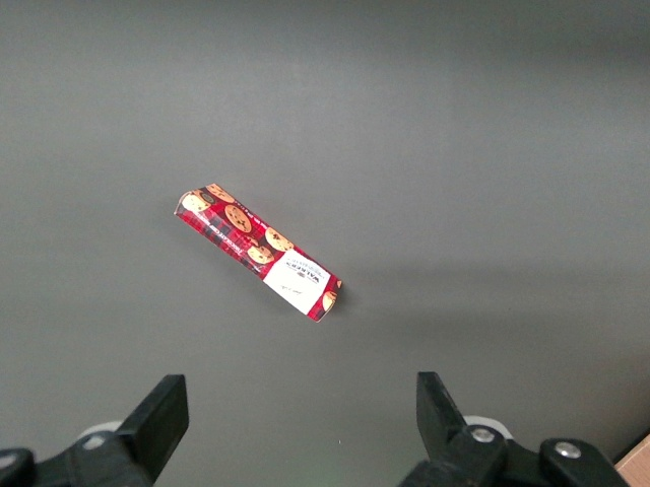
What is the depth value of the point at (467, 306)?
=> about 59.1 cm
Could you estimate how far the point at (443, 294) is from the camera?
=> about 58.6 cm
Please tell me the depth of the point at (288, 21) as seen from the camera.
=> about 50.6 cm
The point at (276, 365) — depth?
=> about 61.0 cm
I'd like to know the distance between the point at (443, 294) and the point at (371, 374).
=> about 16.9 cm
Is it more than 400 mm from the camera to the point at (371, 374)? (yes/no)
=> yes
